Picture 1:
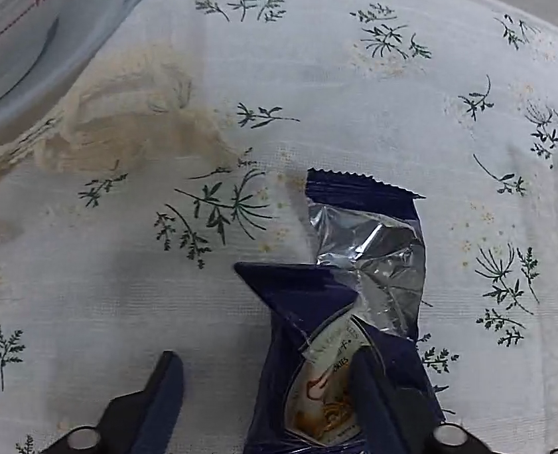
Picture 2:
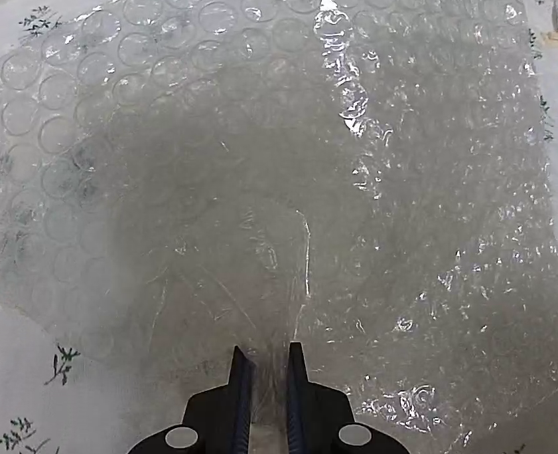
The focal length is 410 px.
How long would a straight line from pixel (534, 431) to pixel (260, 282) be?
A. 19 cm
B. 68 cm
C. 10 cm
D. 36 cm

A.

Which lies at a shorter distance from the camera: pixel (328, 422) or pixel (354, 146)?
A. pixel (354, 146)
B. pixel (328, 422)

B.

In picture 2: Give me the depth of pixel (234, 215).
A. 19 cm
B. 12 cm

B.

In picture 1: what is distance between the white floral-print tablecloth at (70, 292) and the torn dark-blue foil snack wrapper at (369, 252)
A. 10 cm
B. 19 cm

A.

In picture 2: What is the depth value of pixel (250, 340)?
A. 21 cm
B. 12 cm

B.

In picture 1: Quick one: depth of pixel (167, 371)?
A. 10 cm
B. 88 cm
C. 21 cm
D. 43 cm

A.

